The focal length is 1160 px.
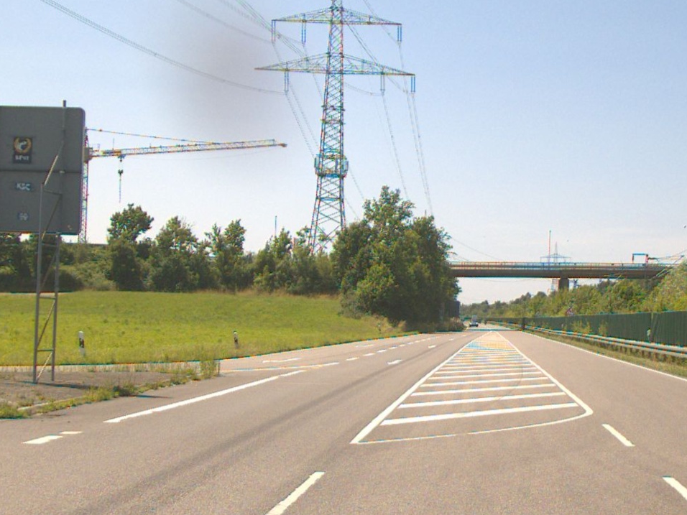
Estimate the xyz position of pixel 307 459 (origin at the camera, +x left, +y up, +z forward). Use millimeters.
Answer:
(398, -2150, 12969)

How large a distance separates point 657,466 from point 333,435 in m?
4.87

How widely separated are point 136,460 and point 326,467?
7.04 ft

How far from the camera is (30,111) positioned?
81.7ft

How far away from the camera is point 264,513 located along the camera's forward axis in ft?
30.4

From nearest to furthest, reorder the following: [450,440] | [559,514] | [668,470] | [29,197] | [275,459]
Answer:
[559,514] < [668,470] < [275,459] < [450,440] < [29,197]

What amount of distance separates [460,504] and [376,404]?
11.1 m

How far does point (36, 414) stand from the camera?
18.4m

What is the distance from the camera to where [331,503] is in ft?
32.1

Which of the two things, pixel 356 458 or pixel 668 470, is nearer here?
pixel 668 470

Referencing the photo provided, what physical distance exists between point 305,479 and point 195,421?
658 cm

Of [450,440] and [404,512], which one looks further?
[450,440]

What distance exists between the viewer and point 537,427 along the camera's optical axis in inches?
651

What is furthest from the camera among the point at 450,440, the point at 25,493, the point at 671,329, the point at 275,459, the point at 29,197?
the point at 671,329

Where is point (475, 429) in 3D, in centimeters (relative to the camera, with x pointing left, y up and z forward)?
(-184, -229, 1606)

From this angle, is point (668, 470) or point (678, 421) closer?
point (668, 470)

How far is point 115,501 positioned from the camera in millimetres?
9977

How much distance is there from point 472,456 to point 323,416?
5.42 metres

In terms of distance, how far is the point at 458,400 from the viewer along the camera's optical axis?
2185 centimetres

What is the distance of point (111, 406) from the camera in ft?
66.8

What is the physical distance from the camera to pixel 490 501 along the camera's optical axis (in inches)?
385

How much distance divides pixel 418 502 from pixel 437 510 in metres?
0.48

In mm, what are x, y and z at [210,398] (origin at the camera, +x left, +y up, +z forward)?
(2544, -2603, 22575)
